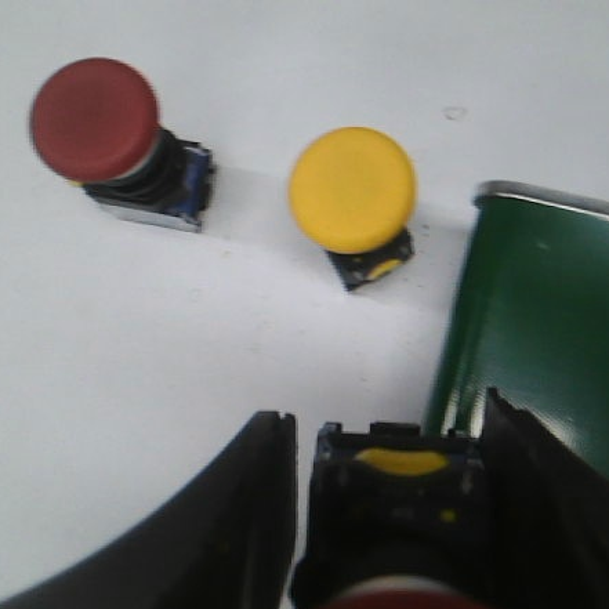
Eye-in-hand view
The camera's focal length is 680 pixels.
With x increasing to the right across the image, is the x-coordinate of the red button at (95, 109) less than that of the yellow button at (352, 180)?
yes
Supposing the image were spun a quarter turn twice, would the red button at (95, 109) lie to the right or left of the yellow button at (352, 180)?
right
